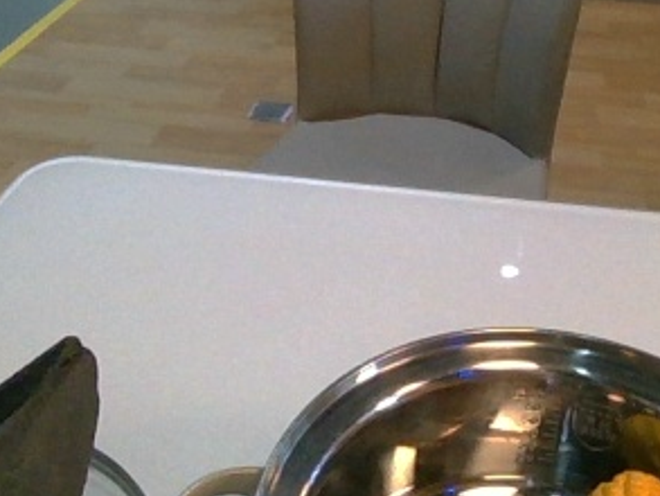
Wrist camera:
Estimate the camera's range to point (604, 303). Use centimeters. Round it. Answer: about 68 centimeters
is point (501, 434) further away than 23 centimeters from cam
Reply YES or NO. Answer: YES
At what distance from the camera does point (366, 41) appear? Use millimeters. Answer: about 1521 millimeters
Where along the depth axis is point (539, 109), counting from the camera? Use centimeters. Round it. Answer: about 138 centimeters
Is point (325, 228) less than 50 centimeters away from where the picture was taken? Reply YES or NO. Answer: NO
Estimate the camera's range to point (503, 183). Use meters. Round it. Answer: about 1.37 meters
